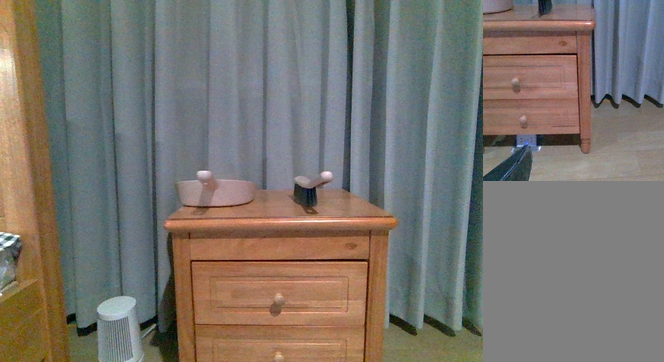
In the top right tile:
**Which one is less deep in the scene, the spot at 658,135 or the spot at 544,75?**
spot at 544,75

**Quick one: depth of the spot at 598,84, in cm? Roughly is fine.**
101

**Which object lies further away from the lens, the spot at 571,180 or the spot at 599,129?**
spot at 599,129

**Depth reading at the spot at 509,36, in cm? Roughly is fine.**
65

